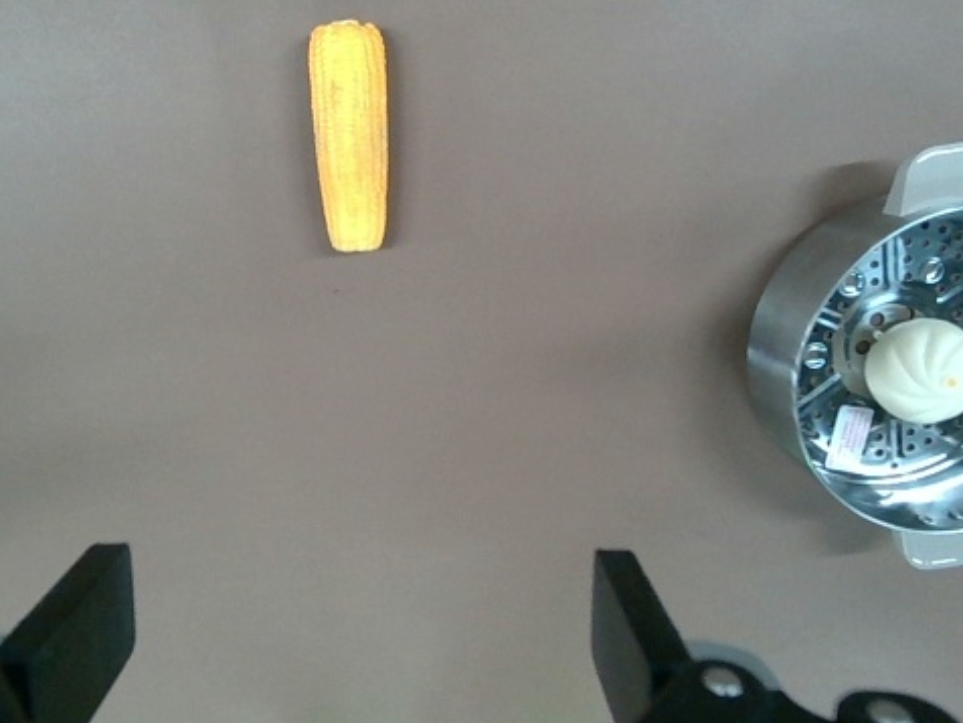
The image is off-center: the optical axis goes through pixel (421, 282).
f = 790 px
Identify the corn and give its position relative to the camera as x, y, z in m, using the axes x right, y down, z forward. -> -0.048, -0.149, 0.506
